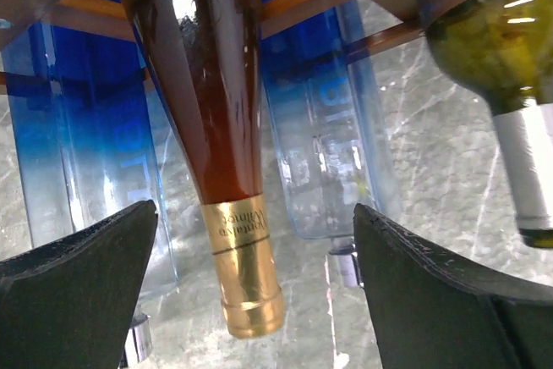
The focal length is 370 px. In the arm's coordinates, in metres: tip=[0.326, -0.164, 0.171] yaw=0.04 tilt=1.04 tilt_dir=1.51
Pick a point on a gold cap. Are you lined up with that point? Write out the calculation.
Gold cap: pixel (253, 303)
Where the gripper would land if it went straight down: (251, 211)
Offset right in the picture ≈ 0.002 m
Offset up in the picture ≈ -0.040 m
Picture right, in the arm's axes = (cos(yaw), sin(yaw)) = (cos(0.04), sin(0.04)) = (0.999, 0.040)
Picture up, in the arm's axes = (-sin(yaw), cos(yaw)) = (-0.040, 0.999)
Move = offset right × picture right + offset up × picture up = 0.002 × (0.999, 0.040) + (-0.040) × (-0.040, 0.999) = (0.004, -0.040) m
Goal = tip + move = (0.326, -0.164) + (0.004, -0.040) = (0.330, -0.204) m
Length of the move = √(0.004² + (-0.040)²) = 0.040 m
Lined up (within 0.02 m)? 0.040 ≥ 0.02, so no
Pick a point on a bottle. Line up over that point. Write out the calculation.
Bottle: pixel (507, 13)
Where the gripper would land if it went straight down: (251, 211)
Offset right in the picture ≈ 0.112 m
Offset up in the picture ≈ 0.090 m
Picture right, in the arm's axes = (cos(yaw), sin(yaw)) = (cos(0.04), sin(0.04)) = (0.999, 0.040)
Picture up, in the arm's axes = (-sin(yaw), cos(yaw)) = (-0.040, 0.999)
Move = offset right × picture right + offset up × picture up = 0.112 × (0.999, 0.040) + 0.090 × (-0.040, 0.999) = (0.108, 0.094) m
Goal = tip + move = (0.326, -0.164) + (0.108, 0.094) = (0.434, -0.070) m
Length of the move = √(0.108² + 0.094²) = 0.143 m
Lined up before moving (within 0.02 m)? 0.143 ≥ 0.02, so no
